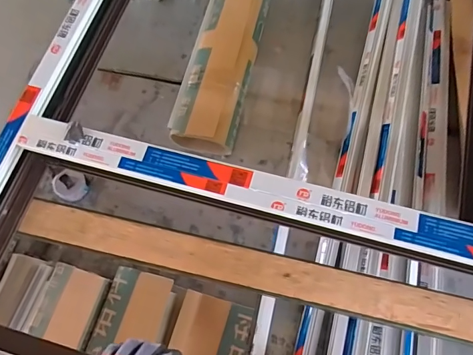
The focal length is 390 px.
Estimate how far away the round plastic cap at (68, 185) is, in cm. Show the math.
Opposite edges: (51, 183), (89, 183)
Actual size ≈ 7.7 cm
Size in the image = 89 - 51 = 38 px
Depth = focal length × actual size / size in the image = 390 × 7.7 / 38 = 79.0 cm
